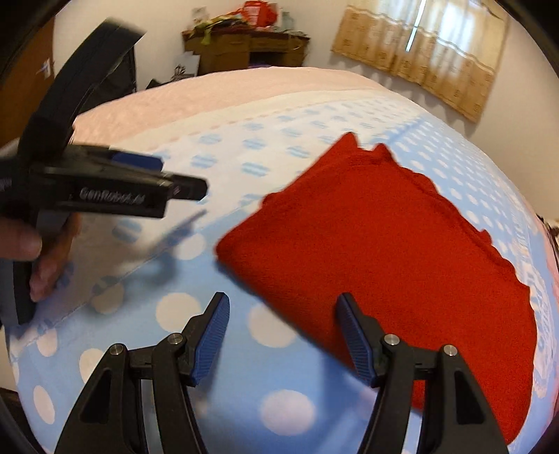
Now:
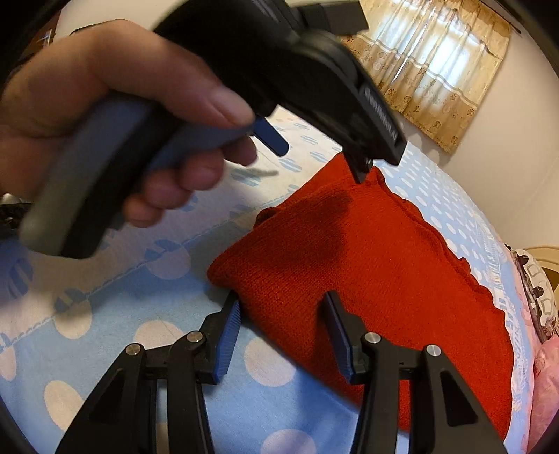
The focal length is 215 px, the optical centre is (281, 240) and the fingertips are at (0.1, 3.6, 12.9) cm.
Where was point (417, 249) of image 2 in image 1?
[432, 225]
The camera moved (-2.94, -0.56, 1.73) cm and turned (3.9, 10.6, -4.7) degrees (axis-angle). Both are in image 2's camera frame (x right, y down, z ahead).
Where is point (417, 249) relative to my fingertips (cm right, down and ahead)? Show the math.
In image 1: (432, 225)
Lens distortion: too large to triangulate
Depth ~ 20.9 cm
Right of the camera ~ 15.4 cm
Down from the camera ~ 1.0 cm
From the fingertips = (right, down, depth) - fingertips = (15.4, 1.0, 20.9) - (0.1, 3.6, 12.9) = (15.3, -2.6, 8.0) cm
Would the fingertips close on that exact spot? no
